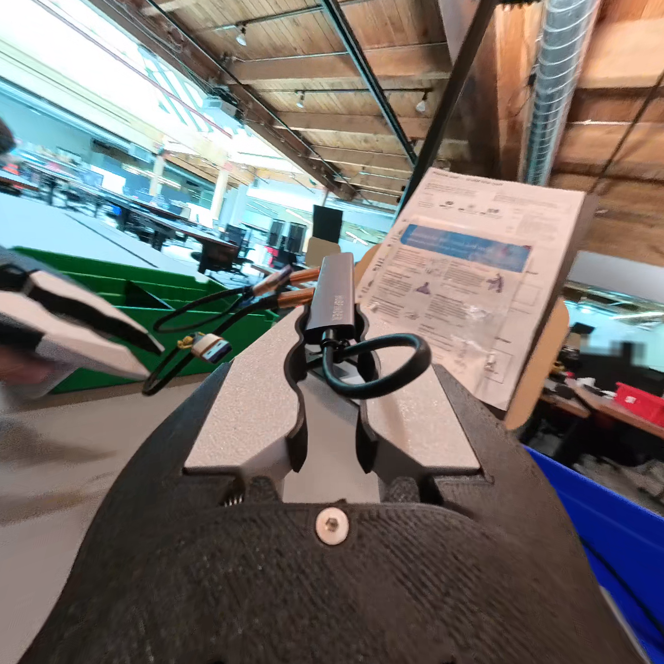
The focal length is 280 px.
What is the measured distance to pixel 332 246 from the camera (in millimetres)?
2070

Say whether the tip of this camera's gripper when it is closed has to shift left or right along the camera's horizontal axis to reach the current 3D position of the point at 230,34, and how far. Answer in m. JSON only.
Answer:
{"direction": "left", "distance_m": 1.445}

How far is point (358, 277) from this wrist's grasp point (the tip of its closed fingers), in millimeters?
383

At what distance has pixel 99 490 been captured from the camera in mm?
209

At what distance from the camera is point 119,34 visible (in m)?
4.041

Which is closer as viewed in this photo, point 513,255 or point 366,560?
point 366,560

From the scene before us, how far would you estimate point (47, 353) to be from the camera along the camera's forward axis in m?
0.171

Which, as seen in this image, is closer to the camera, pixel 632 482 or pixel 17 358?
pixel 17 358

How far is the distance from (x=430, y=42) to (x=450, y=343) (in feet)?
13.513

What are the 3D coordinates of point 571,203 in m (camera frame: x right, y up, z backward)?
(0.419, 0.225, -0.488)

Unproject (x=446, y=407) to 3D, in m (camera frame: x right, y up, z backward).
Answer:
(0.032, -0.021, -0.078)

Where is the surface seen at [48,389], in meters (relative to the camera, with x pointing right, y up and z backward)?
(-0.194, -0.039, -0.190)

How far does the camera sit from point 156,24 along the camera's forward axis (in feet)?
12.911

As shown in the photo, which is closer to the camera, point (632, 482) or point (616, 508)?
point (616, 508)

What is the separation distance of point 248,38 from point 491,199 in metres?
5.346

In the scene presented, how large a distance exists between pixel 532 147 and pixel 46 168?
6556 millimetres

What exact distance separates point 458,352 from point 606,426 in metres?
1.514

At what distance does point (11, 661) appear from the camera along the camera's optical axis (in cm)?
12.6

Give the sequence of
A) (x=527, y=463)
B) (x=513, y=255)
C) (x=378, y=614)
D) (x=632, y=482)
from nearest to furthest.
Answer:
(x=378, y=614), (x=527, y=463), (x=513, y=255), (x=632, y=482)

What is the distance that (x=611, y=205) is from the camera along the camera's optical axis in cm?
407.1

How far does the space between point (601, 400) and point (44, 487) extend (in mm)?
2000

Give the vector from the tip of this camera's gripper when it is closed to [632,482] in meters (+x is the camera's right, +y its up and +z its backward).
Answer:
(2.865, -1.449, -2.507)

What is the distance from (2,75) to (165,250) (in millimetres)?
3066

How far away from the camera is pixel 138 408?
0.998 ft

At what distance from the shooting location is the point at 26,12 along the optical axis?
3686 millimetres

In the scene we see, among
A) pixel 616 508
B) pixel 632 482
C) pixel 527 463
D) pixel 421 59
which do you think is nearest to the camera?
pixel 527 463

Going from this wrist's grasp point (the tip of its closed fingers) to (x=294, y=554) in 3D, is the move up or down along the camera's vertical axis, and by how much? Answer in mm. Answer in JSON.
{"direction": "down", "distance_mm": 51}
